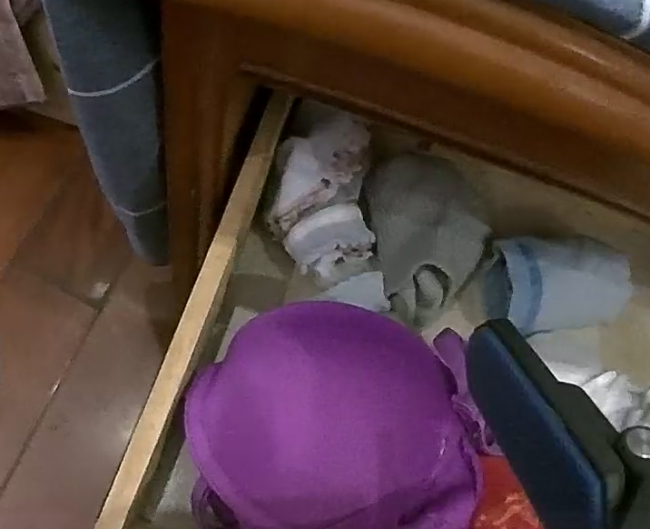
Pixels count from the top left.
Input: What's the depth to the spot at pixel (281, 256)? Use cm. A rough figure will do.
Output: 33
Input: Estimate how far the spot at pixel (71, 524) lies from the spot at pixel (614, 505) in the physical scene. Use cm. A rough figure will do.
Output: 53
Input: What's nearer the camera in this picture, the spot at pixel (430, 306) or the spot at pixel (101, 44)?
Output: spot at pixel (101, 44)
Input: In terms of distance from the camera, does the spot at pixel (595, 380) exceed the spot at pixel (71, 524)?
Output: No
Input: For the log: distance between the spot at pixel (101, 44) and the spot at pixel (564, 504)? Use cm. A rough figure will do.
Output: 20
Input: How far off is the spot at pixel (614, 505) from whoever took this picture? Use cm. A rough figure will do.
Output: 7
